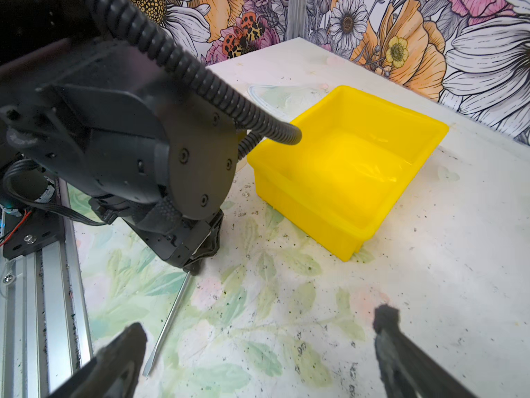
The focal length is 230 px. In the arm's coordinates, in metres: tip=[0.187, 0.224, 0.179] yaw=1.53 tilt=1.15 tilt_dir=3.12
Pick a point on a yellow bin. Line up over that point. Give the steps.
Yellow bin: pixel (347, 162)
Spot straight below the gripper: (265, 372)
Gap right in the picture ≈ 0.145 m
Gap up in the picture ≈ 0.272 m
Picture right, in the arm's axes = (cos(yaw), sin(yaw)) = (cos(1.53), sin(1.53)) = (0.041, 0.999)
Picture up, in the arm's axes = (-sin(yaw), cos(yaw)) = (-0.999, 0.041)
Move = gap right · picture right + gap up · picture up = 0.145 · (0.041, 0.999) + 0.272 · (-0.999, 0.041) = (-0.266, 0.156) m
Goal = tip + move = (0.187, 0.224) + (-0.266, 0.156) = (-0.079, 0.380) m
Length of the move = √((-0.266)² + 0.156²) = 0.308 m
Already lined up (within 0.02 m)? 0.308 ≥ 0.02, so no
